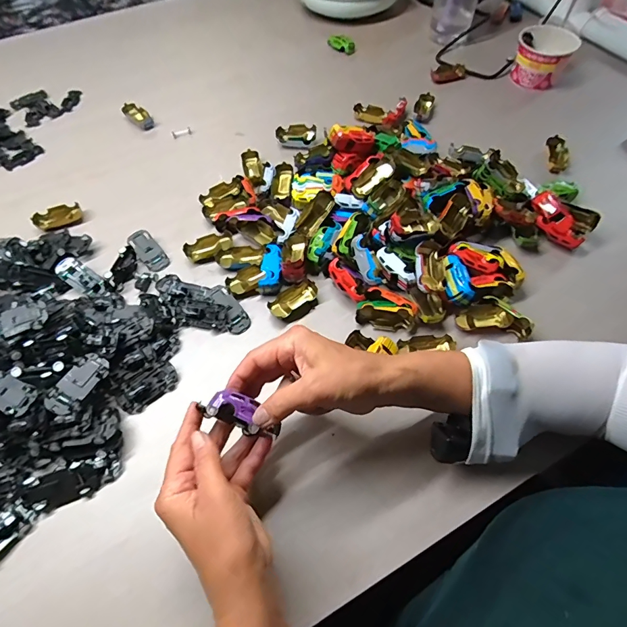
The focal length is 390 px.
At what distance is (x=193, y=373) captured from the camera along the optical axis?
446mm

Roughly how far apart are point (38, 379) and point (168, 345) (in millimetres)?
126

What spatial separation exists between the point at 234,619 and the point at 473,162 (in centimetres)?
58.6

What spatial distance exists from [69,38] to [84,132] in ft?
1.224

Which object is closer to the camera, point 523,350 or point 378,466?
point 523,350

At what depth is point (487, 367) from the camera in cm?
32.9

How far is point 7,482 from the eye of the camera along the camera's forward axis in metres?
0.378

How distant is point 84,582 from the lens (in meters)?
0.350

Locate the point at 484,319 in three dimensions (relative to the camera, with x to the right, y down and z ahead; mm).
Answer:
(205, 8, 468)

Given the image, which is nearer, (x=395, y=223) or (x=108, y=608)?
(x=108, y=608)

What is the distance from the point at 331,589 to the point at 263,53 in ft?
2.977

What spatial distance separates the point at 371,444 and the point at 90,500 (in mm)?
277

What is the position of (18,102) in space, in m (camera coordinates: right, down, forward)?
(-0.539, -0.386, 0.714)

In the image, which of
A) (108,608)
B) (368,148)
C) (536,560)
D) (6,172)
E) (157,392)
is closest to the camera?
(536,560)

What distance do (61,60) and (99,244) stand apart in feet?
1.802

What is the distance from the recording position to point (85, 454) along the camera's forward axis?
380 mm

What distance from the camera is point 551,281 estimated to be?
19.17 inches

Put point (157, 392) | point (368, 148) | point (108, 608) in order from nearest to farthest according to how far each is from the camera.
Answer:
point (108, 608) < point (157, 392) < point (368, 148)

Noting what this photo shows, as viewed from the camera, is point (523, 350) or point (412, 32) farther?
point (412, 32)

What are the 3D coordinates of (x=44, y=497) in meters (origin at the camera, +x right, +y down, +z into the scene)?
(-0.251, 0.172, 0.365)

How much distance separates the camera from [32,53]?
2.749ft

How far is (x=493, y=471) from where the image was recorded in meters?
0.382

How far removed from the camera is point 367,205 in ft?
1.726
